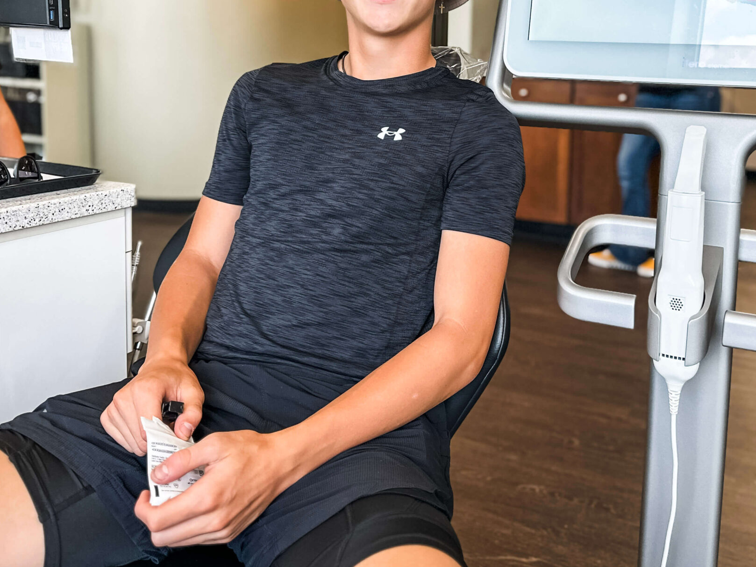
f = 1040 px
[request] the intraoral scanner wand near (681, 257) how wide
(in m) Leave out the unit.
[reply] 0.05
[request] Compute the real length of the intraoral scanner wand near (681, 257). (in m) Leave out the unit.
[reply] 0.31
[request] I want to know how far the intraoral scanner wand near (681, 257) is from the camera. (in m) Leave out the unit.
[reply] 1.27
